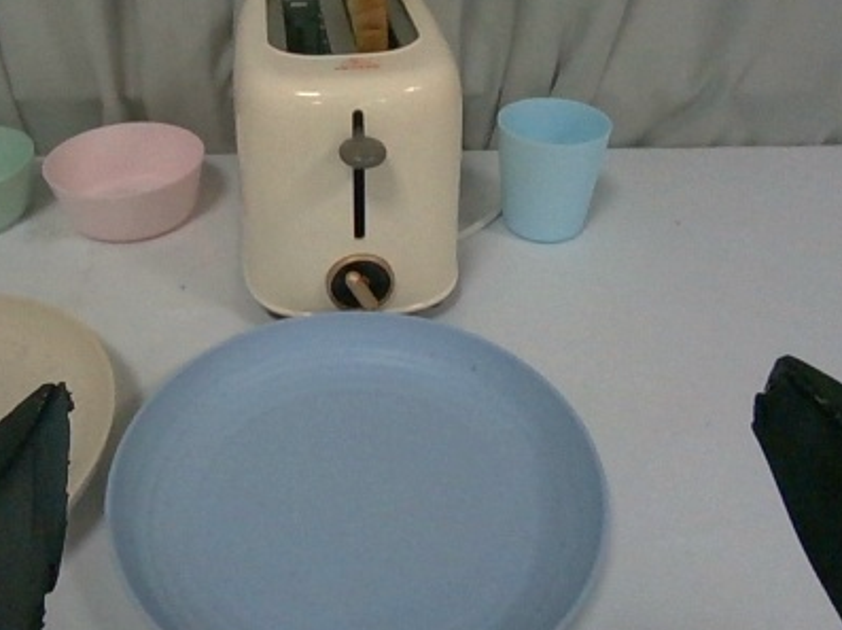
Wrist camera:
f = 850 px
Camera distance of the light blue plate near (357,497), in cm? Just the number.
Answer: 40.4
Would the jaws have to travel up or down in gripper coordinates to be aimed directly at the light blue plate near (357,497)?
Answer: down
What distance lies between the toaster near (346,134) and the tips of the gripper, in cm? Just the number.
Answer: 35.3
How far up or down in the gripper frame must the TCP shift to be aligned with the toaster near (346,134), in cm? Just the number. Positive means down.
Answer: 12.6
